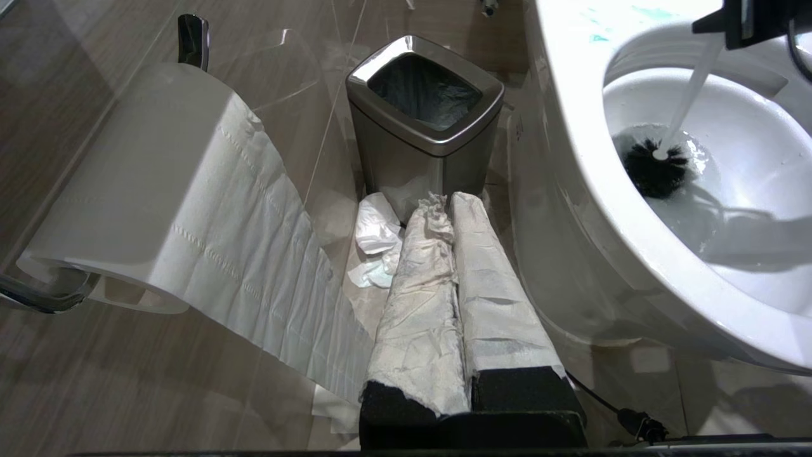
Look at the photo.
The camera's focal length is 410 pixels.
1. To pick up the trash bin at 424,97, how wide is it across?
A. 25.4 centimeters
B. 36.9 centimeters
A.
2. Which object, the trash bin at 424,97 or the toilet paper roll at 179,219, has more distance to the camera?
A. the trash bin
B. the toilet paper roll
A.
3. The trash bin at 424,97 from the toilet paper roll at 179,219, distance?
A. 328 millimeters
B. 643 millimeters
B.
